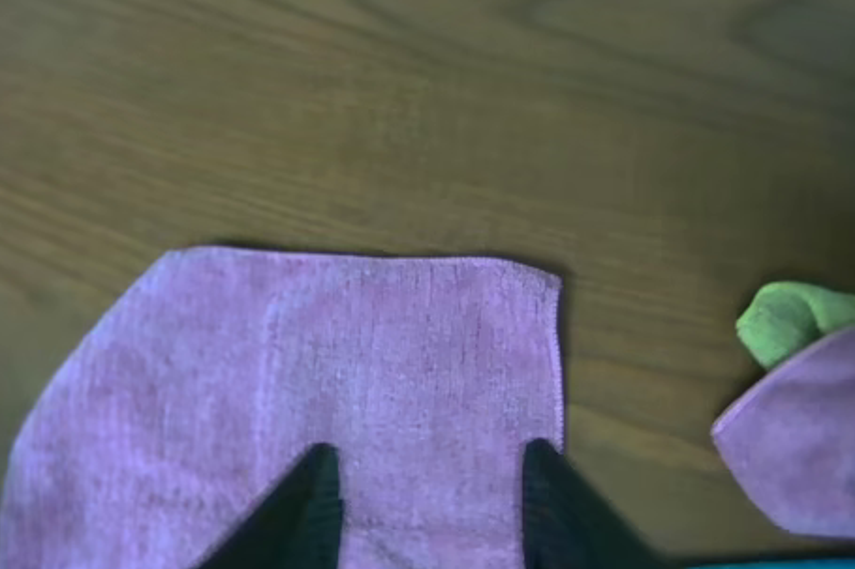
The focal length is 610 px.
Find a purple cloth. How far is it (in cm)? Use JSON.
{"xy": [260, 353], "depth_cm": 33.7}
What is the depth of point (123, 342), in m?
0.345
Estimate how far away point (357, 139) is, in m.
0.365
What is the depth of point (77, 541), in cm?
32.4
